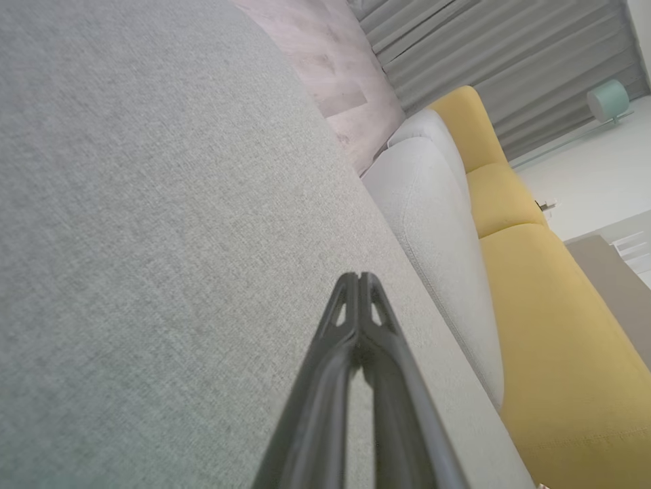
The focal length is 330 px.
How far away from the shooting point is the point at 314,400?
2.43 inches

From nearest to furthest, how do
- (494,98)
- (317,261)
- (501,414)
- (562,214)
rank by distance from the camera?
(317,261) < (501,414) < (562,214) < (494,98)

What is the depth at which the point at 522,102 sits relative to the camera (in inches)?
119.83

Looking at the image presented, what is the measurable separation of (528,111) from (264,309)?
3748mm

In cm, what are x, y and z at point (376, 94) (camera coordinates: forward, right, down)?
(255.4, 39.4, -114.8)

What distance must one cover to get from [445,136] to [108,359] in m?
2.199

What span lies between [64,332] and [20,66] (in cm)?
10.8

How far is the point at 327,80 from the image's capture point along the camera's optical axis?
5.515 feet

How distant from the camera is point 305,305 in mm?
204

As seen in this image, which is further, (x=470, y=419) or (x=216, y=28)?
(x=470, y=419)

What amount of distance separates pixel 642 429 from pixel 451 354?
23.41 inches

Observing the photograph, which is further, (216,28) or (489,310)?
(489,310)

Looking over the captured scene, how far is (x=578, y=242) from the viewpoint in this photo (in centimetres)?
163.8

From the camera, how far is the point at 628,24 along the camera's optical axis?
2.536 meters

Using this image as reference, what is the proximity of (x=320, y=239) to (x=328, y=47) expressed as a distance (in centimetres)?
201.9

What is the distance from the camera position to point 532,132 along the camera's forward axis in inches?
123.05

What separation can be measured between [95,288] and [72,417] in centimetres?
4.3

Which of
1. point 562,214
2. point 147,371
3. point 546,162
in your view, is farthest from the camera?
point 546,162

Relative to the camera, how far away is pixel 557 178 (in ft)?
7.707

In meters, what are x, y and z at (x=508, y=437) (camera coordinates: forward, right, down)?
(0.471, 0.284, 0.301)

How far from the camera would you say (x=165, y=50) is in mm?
211

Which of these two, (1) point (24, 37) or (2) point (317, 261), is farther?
(2) point (317, 261)

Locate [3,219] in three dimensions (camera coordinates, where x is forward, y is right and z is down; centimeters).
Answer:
(11.2, -10.4, -0.8)
